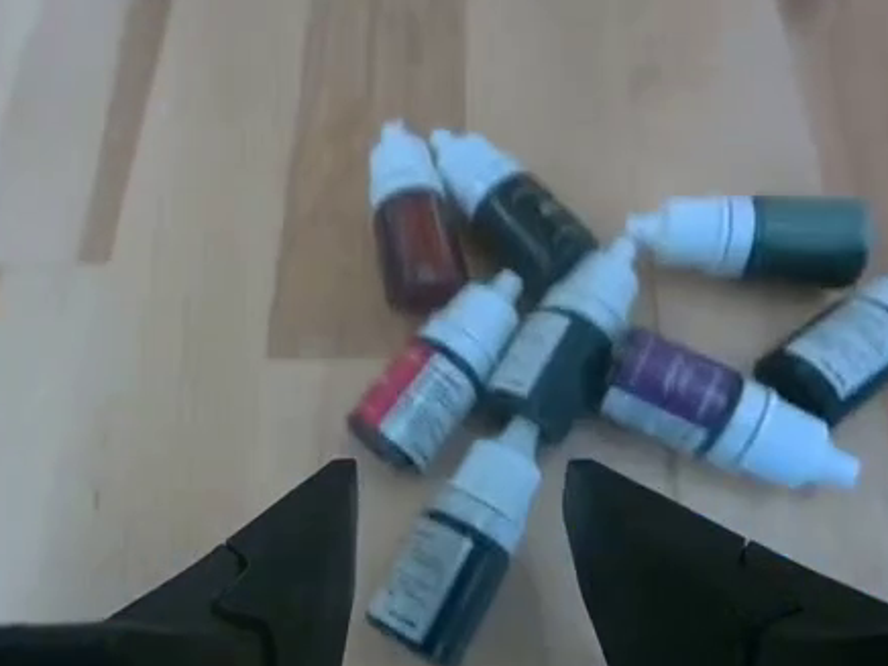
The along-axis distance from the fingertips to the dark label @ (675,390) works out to 2cm.
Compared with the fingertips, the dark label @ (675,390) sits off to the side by 4cm right.
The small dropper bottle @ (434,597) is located 2cm from the end effector's fingertips.
